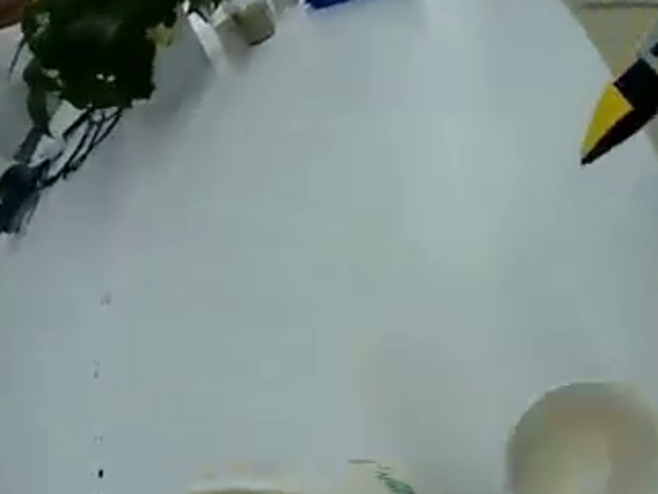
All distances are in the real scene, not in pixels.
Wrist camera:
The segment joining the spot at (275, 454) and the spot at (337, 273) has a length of 151 mm.
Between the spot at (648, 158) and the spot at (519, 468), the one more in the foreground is the spot at (519, 468).
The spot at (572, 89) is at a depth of 363 mm.
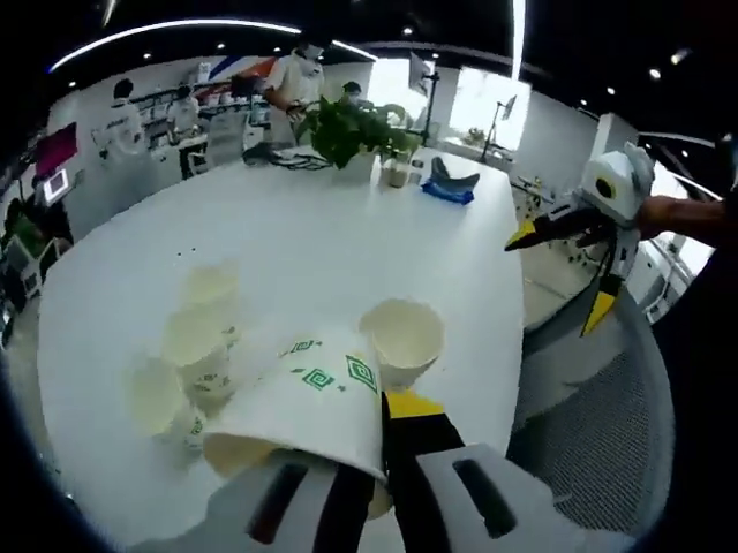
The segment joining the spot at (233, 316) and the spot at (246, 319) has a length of 52 mm.
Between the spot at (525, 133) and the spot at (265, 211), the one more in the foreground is the spot at (265, 211).
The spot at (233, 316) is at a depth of 239 mm.
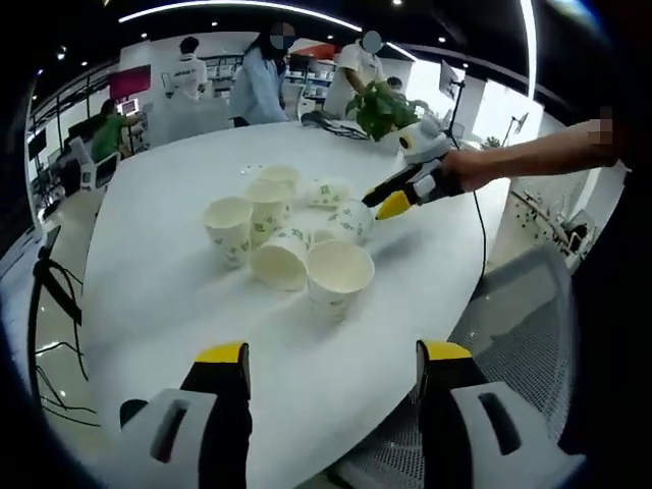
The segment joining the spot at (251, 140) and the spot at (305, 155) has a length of 289 mm.
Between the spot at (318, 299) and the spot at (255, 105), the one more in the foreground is the spot at (318, 299).
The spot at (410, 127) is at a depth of 294 mm.
